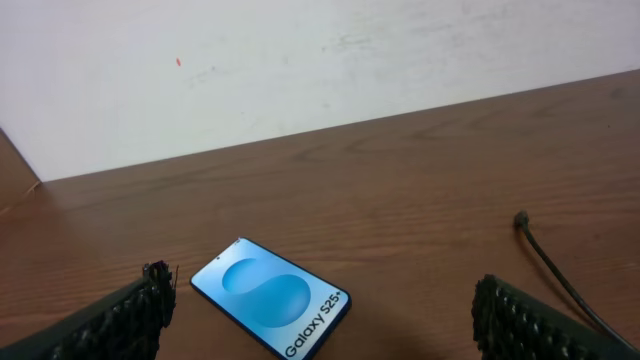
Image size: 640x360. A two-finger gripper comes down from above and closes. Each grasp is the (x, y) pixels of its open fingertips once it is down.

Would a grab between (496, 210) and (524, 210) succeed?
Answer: No

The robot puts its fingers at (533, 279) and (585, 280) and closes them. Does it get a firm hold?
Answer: Yes

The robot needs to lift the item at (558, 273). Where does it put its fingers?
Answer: [[526, 261], [559, 259]]

